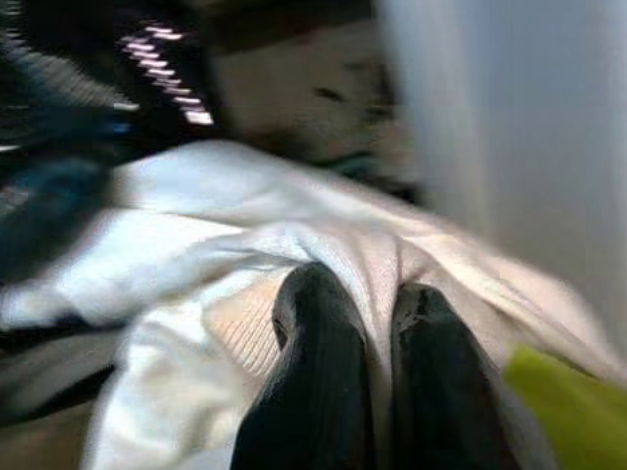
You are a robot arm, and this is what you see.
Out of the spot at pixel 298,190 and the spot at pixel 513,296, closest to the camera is the spot at pixel 513,296.
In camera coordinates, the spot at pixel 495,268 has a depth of 122 millimetres.
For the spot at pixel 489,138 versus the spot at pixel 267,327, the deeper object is the spot at pixel 489,138.
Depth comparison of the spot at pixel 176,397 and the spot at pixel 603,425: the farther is the spot at pixel 176,397.
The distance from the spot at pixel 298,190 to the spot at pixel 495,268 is 52 millimetres.
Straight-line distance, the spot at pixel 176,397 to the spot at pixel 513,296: 79 millimetres.
